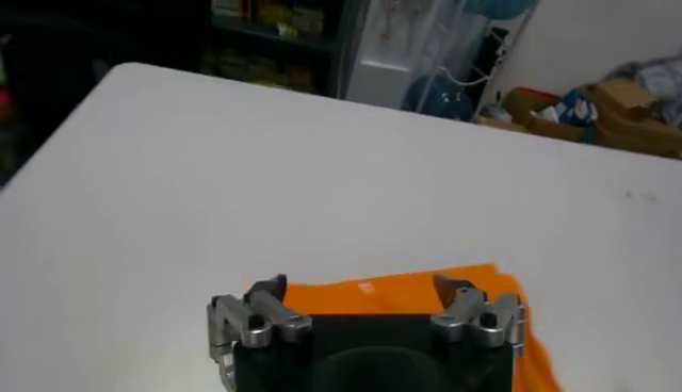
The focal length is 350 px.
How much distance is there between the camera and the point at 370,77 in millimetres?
1655

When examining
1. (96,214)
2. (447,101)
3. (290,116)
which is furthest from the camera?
(447,101)

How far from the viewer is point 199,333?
277mm

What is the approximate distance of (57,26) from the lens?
79.1 centimetres

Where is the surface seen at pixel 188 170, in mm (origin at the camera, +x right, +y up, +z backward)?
(-179, 32, -400)

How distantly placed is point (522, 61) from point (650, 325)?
2.087 m

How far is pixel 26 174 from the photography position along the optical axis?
0.345 meters

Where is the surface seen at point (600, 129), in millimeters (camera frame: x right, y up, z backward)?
(1487, 405, -2011)

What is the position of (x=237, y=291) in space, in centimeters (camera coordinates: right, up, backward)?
(-9.5, -8.2, -31.0)

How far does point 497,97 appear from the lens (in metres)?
2.017

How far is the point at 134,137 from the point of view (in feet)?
1.369

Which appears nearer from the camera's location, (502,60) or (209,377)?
(209,377)

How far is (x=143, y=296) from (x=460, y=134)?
535 mm

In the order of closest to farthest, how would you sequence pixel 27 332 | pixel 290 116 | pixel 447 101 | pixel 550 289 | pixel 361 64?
pixel 27 332 < pixel 550 289 < pixel 290 116 < pixel 361 64 < pixel 447 101

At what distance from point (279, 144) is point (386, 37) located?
128.8cm

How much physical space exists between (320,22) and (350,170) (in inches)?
57.78

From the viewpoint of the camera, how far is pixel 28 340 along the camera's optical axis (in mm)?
247

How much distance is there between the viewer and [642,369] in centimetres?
35.1

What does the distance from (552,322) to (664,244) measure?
0.313 meters

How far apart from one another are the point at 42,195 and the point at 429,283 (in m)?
0.390

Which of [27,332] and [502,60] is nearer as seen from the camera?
[27,332]

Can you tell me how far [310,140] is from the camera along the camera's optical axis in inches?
19.61
